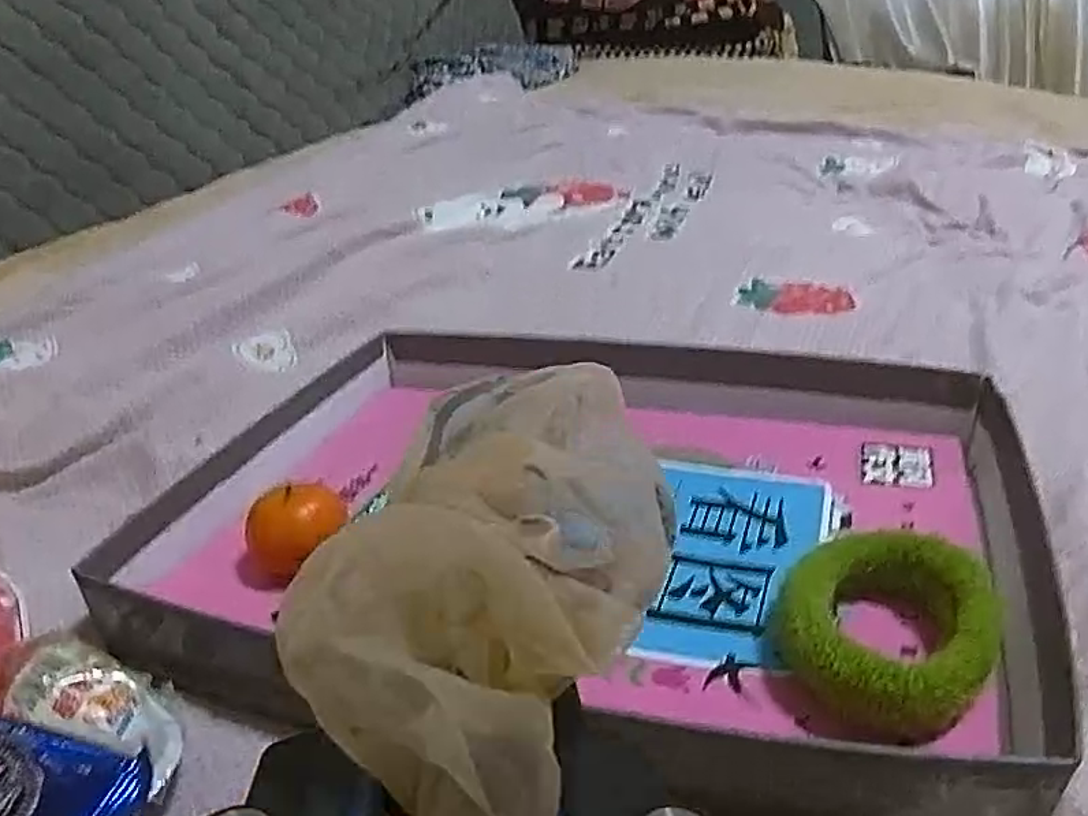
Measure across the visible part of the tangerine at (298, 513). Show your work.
Physical size ≈ 3.8 cm
Endpoints: (252, 559), (326, 486)
Size in the image = √((326 - 252)² + (559 - 486)²) = 104 px
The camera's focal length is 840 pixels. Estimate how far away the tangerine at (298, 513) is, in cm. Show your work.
Distance from the camera = focal length · physical size / size in the image = 840 · 3.8 / 104 = 30.7 cm
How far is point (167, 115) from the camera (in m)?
0.952
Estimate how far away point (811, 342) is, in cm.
42.9
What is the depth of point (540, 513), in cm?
10.8
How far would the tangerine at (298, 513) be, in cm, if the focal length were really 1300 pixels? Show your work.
Distance from the camera = focal length · physical size / size in the image = 1300 · 3.8 / 104 = 47.5 cm
